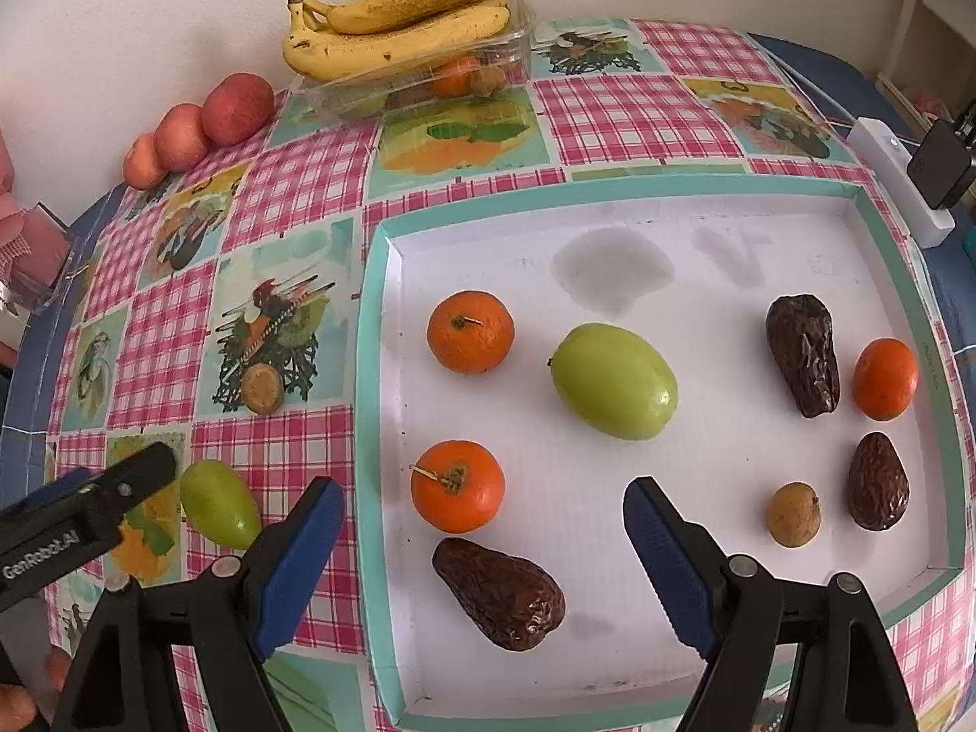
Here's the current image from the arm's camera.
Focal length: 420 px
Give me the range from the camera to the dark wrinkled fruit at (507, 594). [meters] Roughly 0.130 meters
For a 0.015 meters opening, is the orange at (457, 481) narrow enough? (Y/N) N
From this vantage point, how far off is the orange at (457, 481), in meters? Roughly 0.144 meters
